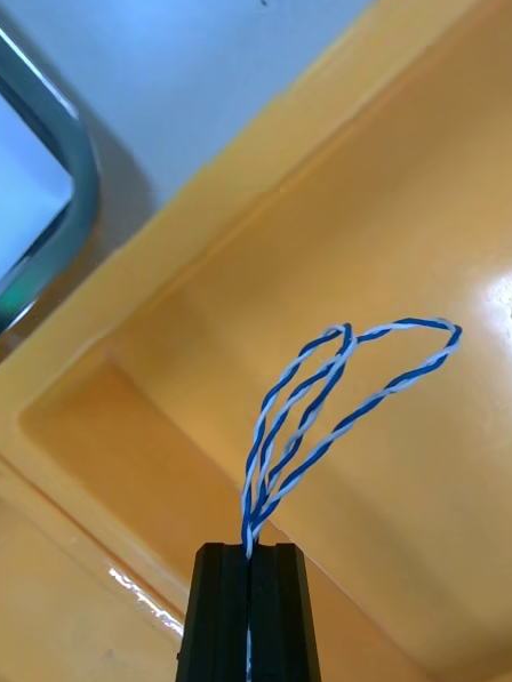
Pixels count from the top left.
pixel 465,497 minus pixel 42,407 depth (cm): 5.7
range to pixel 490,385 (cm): 20.2
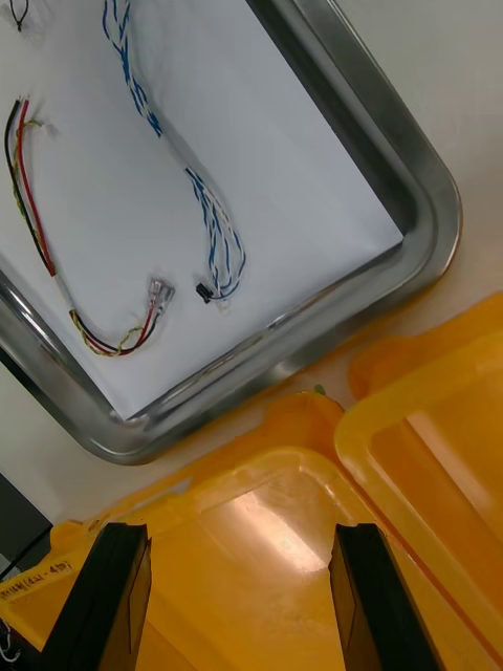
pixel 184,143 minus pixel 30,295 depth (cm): -5.9
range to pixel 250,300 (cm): 23.4
